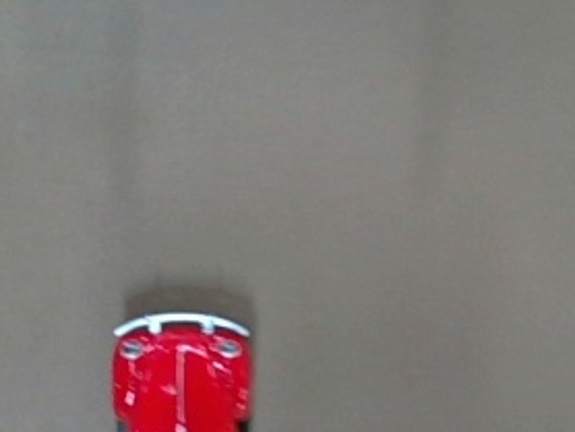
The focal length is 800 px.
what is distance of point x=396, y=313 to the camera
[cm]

27.8 cm

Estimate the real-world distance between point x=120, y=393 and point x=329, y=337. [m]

0.074 m

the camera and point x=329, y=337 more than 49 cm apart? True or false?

False

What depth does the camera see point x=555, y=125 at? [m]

0.275 m

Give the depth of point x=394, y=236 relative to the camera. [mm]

274 mm

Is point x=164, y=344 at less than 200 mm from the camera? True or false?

False

